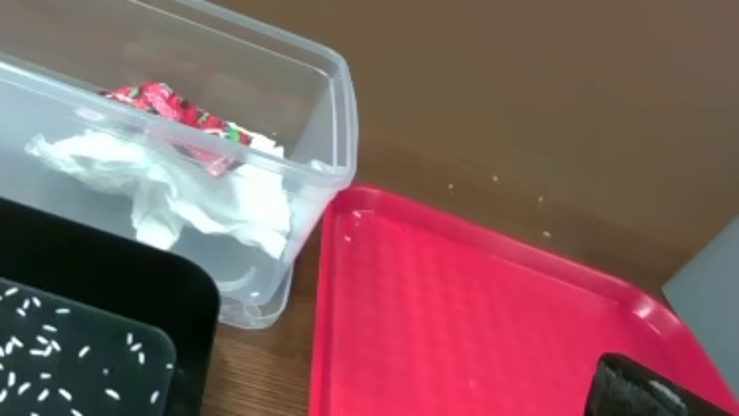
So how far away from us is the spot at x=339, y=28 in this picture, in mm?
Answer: 590 mm.
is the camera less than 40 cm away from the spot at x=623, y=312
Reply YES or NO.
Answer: NO.
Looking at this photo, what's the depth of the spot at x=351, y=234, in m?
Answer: 0.462 m.
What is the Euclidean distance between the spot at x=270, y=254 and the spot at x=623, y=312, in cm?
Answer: 32.6 cm.
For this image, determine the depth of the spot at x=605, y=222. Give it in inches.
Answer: 26.9 in.
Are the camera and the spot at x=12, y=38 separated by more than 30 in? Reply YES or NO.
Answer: NO.
